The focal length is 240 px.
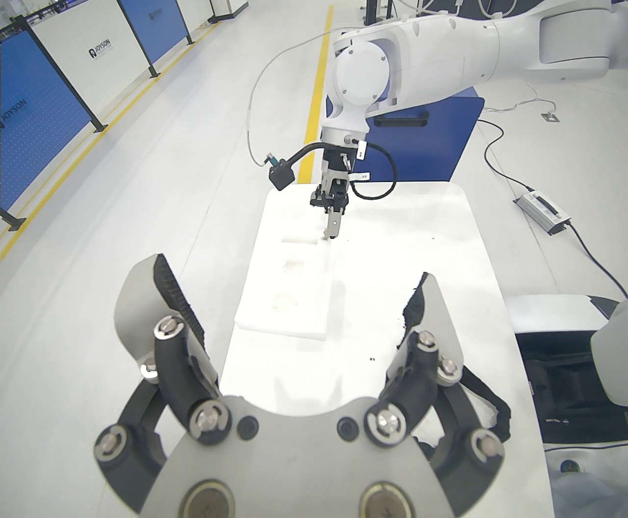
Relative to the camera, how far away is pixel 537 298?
74.9cm

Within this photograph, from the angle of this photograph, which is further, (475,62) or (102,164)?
(102,164)

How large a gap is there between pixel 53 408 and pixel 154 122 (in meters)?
2.759

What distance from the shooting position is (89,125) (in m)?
2.570

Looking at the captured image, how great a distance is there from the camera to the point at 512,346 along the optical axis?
44.6 centimetres

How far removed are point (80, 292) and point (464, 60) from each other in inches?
79.93

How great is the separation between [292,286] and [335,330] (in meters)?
0.137

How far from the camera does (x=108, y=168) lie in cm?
214.9

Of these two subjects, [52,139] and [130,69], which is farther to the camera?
[130,69]

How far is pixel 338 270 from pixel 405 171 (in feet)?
1.433

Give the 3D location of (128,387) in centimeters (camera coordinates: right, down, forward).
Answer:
(-82.7, 59.9, 108.3)

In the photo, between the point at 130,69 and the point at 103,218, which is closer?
the point at 103,218

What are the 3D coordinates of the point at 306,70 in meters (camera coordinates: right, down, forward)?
(0.076, -2.310, 2.720)

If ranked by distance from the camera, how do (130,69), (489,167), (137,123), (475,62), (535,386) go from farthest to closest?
(130,69)
(137,123)
(489,167)
(535,386)
(475,62)

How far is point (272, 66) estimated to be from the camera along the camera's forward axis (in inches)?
115.12

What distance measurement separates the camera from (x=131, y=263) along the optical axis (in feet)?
4.867

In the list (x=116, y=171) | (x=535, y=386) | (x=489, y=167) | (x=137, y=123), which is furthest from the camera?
(x=137, y=123)

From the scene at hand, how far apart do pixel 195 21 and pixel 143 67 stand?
2003mm

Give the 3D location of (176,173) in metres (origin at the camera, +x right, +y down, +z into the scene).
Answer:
(-1.037, -0.754, 1.935)

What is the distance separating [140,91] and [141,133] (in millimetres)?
1345

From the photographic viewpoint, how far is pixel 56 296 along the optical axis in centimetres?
143.0

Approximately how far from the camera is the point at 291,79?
2.636 meters

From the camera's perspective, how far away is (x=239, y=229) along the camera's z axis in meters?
1.521
